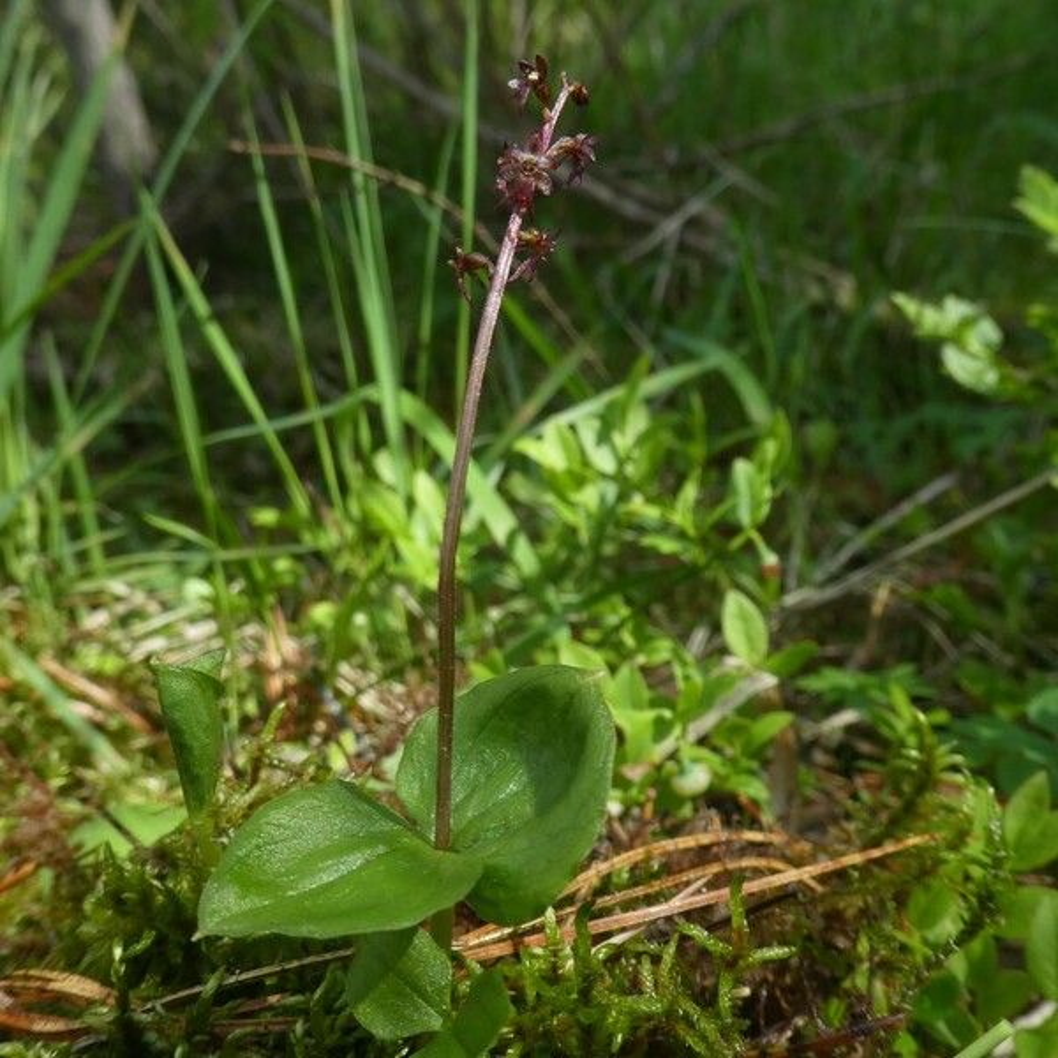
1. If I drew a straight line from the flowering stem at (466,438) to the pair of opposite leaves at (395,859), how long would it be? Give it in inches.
About 1.6 in.
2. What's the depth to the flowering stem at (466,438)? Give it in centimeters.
About 16.3 cm.
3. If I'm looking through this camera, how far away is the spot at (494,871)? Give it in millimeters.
About 162 mm.
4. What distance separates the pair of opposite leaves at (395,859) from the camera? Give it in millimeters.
About 164 mm.
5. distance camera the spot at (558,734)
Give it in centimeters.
About 16.9 cm.
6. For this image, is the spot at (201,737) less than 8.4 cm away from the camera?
No.
